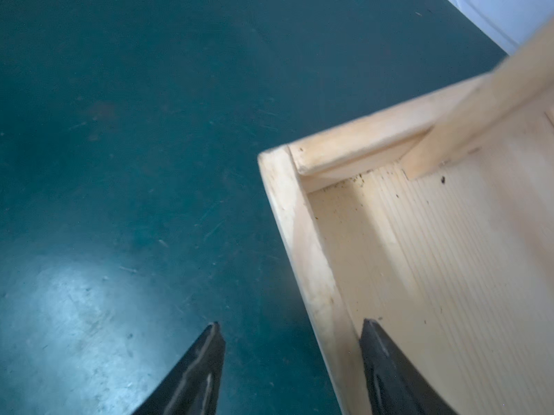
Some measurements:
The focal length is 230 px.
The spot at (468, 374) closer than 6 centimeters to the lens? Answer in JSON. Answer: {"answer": false}
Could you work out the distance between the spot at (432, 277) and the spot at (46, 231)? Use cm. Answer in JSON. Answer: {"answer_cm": 26.4}
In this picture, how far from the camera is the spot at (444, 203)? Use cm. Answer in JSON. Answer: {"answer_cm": 16.6}
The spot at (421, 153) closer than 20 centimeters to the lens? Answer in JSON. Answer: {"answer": true}
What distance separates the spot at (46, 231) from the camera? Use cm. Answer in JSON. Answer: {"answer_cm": 16.6}
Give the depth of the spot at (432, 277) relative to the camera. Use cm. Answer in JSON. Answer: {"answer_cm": 15.5}
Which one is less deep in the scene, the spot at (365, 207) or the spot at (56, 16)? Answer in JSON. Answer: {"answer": "spot at (365, 207)"}
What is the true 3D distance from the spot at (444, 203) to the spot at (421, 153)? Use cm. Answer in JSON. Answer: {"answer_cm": 4.9}
